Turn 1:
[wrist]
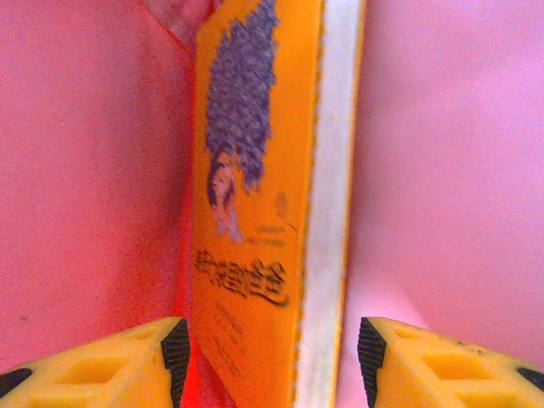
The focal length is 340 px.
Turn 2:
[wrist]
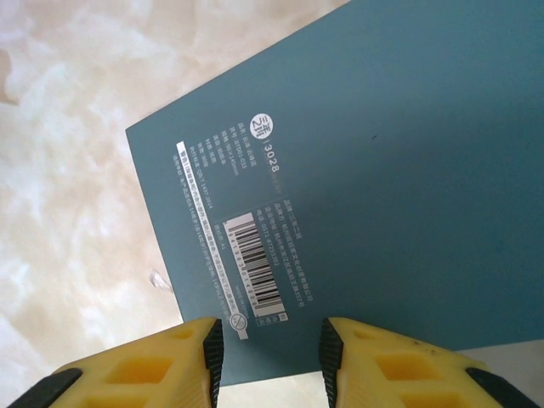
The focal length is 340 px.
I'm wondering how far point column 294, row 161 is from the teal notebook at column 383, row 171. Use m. 0.025
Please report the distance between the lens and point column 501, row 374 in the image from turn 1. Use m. 0.061
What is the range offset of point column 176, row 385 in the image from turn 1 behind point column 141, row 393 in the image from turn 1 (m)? 0.020
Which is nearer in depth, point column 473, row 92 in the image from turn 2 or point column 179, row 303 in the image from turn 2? point column 473, row 92 in the image from turn 2
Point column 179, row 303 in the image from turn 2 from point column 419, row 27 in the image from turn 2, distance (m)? 0.109
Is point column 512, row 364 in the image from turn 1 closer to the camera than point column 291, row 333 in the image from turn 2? Yes
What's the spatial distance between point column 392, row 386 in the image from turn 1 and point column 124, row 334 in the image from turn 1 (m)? 0.061
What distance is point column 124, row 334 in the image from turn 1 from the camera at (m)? 0.079
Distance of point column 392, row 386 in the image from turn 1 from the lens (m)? 0.068
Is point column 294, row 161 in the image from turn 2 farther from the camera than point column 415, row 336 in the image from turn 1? Yes
